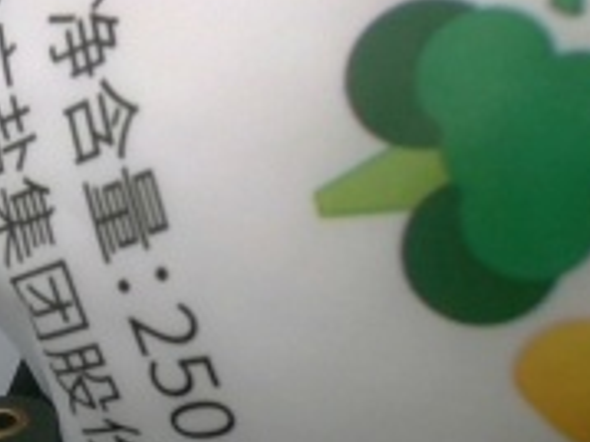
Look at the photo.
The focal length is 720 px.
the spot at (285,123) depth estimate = 5cm.
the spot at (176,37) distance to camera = 6cm.
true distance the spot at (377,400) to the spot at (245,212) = 2cm.
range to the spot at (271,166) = 6cm.
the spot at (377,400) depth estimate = 6cm.
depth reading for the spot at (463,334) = 5cm.
